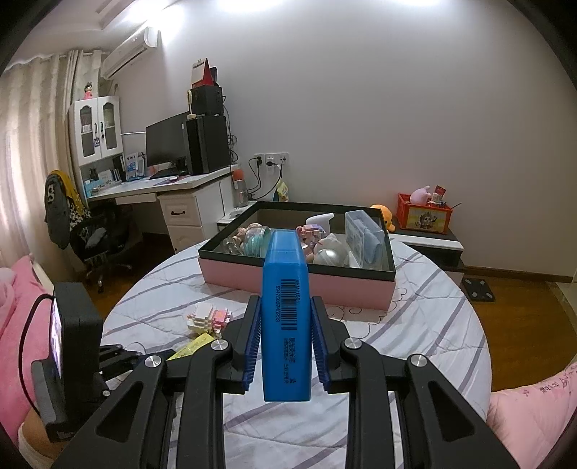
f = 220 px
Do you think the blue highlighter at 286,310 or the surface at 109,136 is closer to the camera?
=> The blue highlighter at 286,310.
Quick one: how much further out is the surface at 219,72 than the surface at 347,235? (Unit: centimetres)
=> 83 centimetres.
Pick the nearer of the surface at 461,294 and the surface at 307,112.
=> The surface at 461,294.
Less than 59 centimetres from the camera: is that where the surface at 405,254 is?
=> Yes.
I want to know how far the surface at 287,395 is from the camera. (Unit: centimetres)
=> 9 centimetres.
